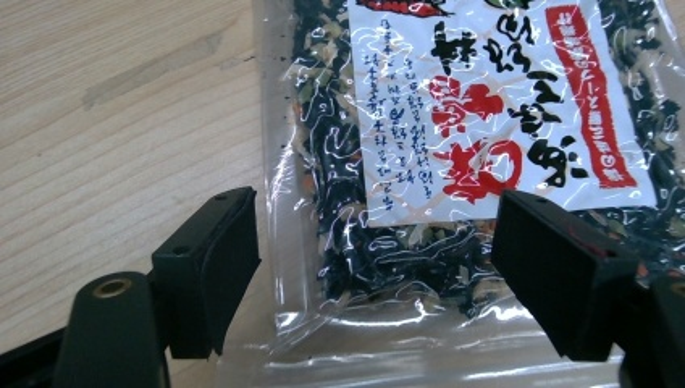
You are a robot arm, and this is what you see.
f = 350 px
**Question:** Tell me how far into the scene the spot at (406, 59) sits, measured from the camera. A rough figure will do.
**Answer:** 0.14 metres

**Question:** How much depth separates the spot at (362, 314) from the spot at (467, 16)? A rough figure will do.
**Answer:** 0.02 metres

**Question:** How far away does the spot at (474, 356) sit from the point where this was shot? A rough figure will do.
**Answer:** 0.12 metres

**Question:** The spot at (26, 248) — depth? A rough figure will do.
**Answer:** 0.12 metres

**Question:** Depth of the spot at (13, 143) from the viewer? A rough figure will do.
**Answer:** 0.14 metres

